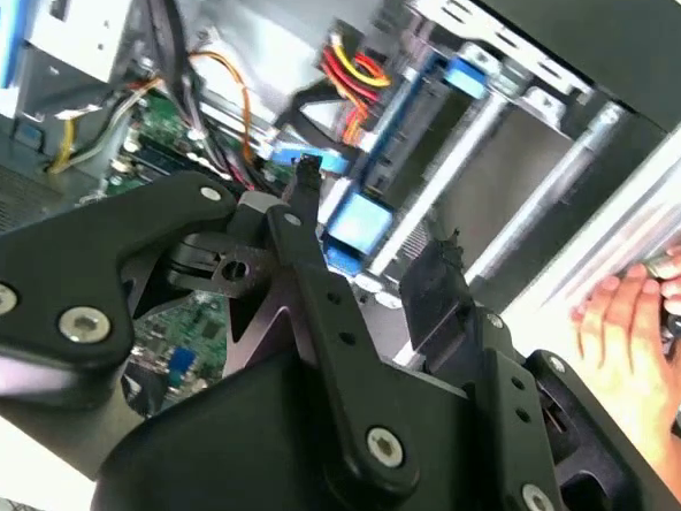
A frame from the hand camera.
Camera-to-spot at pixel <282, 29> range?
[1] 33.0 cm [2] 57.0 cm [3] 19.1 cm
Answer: 1
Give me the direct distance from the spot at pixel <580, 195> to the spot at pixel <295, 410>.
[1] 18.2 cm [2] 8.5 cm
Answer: 1
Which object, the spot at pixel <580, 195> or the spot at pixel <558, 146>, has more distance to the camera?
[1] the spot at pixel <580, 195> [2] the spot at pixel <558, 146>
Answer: 2
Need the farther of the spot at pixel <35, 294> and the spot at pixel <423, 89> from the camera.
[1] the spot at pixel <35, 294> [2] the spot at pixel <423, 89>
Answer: 2
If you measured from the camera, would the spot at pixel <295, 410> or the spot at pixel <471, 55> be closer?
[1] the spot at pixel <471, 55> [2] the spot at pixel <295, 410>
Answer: 2
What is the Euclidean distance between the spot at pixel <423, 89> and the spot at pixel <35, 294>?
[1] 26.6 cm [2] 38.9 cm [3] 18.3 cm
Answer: 3
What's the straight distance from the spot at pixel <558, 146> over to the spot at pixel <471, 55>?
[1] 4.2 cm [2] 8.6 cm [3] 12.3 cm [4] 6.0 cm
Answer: 2
